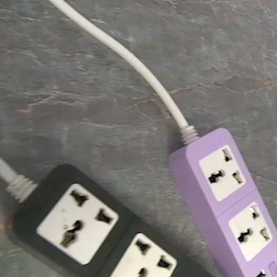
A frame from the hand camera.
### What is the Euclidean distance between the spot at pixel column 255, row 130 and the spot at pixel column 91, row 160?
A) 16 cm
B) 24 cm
A

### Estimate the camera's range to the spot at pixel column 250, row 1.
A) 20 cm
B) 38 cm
B

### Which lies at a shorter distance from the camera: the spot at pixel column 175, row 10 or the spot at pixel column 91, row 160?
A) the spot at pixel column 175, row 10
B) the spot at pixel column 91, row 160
B

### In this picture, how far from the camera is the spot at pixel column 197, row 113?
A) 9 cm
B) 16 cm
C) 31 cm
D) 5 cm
C

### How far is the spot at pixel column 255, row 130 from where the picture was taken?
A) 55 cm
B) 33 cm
B

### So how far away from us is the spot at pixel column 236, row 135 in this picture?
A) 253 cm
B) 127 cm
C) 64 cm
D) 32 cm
D

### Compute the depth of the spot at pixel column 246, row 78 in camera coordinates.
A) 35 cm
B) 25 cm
A

